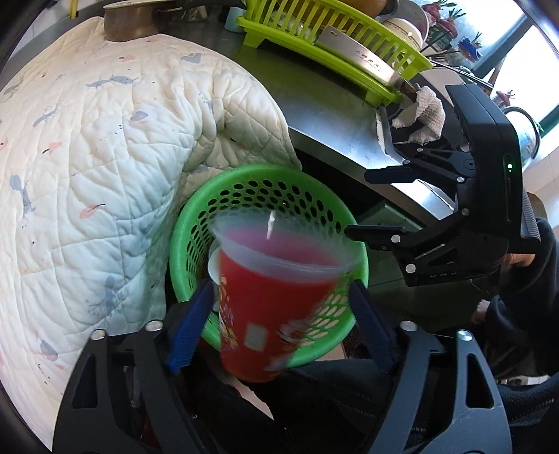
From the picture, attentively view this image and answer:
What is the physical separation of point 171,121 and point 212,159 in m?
0.15

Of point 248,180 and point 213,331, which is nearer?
point 213,331

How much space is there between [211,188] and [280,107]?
0.491 ft

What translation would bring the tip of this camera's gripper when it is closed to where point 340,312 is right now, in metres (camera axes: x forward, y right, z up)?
(0.152, 0.085, -0.087)

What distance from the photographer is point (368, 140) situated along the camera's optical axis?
322 millimetres

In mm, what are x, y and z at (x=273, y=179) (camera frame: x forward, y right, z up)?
(312, -12, 69)

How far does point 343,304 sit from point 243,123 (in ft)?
0.94

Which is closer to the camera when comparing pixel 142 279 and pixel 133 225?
pixel 133 225

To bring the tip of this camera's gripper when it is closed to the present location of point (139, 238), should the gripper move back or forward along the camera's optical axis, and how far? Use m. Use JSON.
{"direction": "forward", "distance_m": 0.051}

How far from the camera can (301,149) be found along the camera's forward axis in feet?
0.96

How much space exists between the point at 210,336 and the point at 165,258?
168mm

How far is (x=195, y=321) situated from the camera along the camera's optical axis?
87mm

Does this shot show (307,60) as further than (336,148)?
Yes

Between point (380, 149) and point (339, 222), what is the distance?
150 millimetres

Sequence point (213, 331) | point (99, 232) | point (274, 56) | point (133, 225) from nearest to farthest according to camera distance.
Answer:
1. point (99, 232)
2. point (133, 225)
3. point (213, 331)
4. point (274, 56)

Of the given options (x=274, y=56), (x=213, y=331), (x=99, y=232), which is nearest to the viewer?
(x=99, y=232)

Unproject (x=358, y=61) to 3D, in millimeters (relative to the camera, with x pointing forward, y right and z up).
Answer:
(298, 145, 309)

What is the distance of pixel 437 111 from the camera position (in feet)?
0.95

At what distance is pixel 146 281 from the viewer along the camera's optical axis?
221 millimetres

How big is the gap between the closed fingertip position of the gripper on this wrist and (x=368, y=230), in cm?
8.2

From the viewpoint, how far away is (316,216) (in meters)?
0.35

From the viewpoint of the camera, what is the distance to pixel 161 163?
18.4 cm

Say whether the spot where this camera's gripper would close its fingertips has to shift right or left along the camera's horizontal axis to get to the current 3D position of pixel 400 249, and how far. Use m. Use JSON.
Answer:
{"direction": "right", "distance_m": 0.085}

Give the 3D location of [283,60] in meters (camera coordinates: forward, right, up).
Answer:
(0.343, 0.004, 0.337)

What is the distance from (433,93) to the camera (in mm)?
279

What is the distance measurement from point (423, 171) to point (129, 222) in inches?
10.81

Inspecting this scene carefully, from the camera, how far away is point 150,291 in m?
0.24
